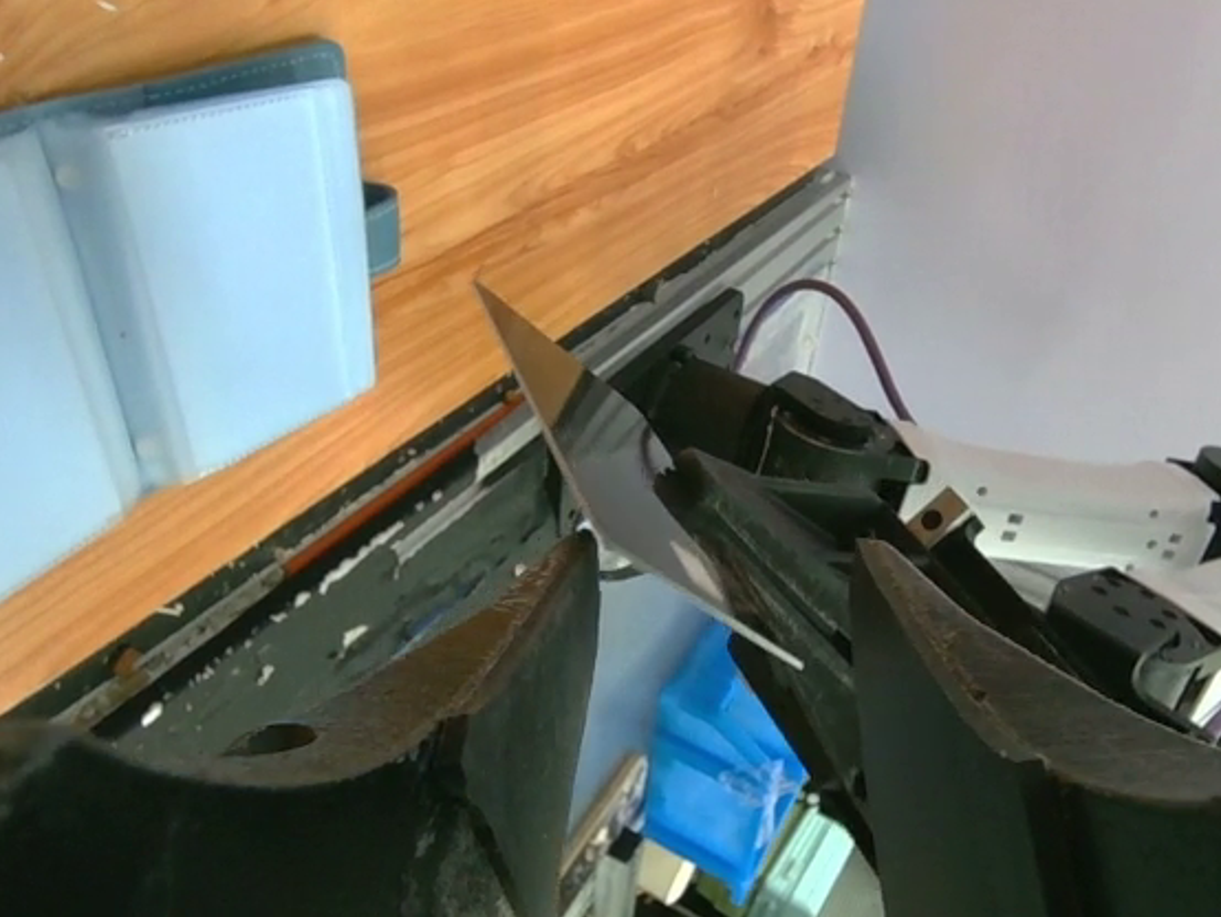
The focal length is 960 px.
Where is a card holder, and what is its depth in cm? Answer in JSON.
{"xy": [73, 272], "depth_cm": 20.2}
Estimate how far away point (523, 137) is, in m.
0.35
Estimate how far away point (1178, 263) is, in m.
0.68
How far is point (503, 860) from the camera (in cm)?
8.7
